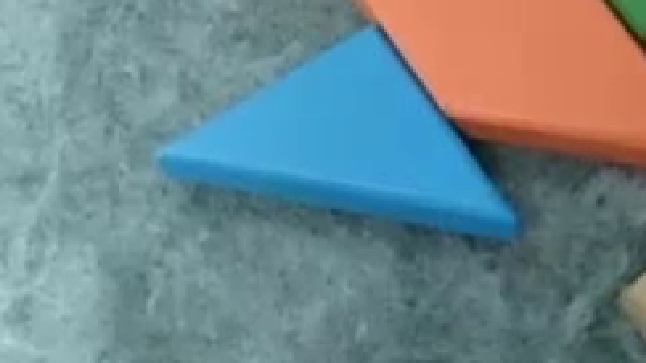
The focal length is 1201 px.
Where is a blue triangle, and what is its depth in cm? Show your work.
Pixel: (345, 144)
Endpoints: (336, 211), (369, 29)
Apparent size = √((369 − 336)² + (211 − 29)²) = 185 px
Real size ≈ 2.2 cm
Depth = focal length × real size ÷ apparent size = 1201 × 2.2 ÷ 185 = 14.3 cm
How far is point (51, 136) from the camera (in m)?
0.148
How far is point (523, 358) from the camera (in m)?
0.140
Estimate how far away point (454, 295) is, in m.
0.142
